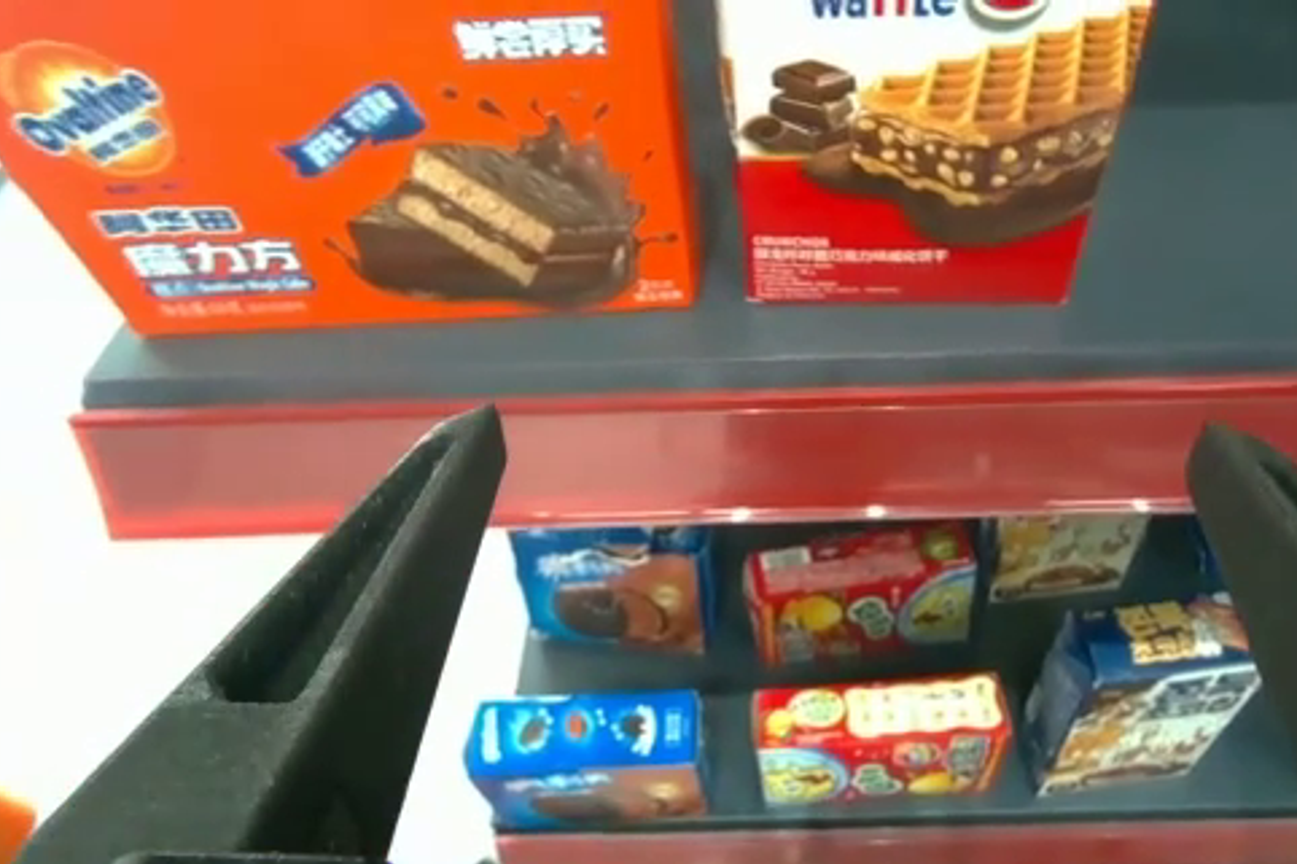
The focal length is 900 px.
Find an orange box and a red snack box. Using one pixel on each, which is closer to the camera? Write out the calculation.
Orange box: pixel (305, 162), depth ≈ 21.2 cm
Red snack box: pixel (862, 738), depth ≈ 51.0 cm
Comparison: 21.2 < 51.0
Answer: orange box
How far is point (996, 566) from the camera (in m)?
0.598
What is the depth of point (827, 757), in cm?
52.0
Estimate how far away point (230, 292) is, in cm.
24.1
